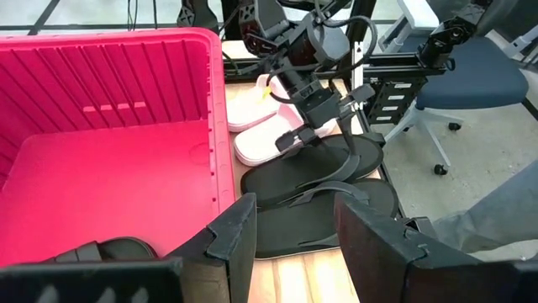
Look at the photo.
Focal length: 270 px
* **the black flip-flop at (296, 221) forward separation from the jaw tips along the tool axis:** 0.297 m
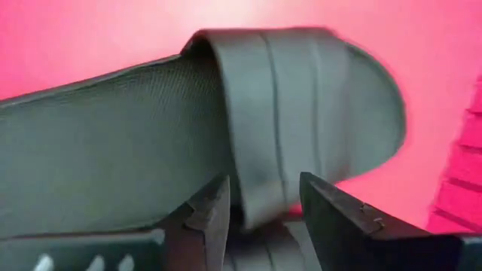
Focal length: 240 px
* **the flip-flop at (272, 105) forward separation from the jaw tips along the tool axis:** 0.012 m
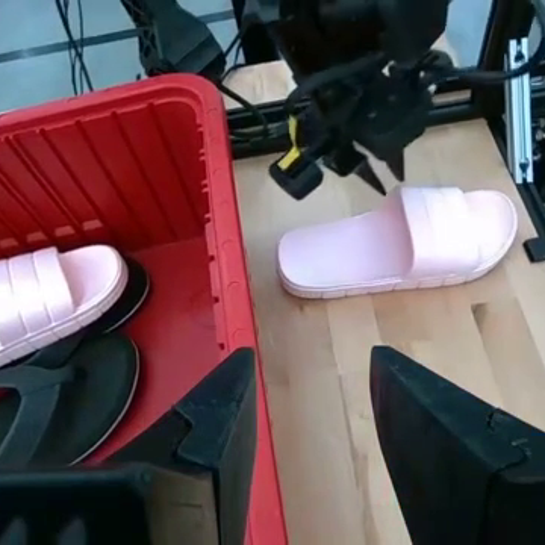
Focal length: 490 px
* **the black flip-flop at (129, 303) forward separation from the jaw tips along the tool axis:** 0.375 m
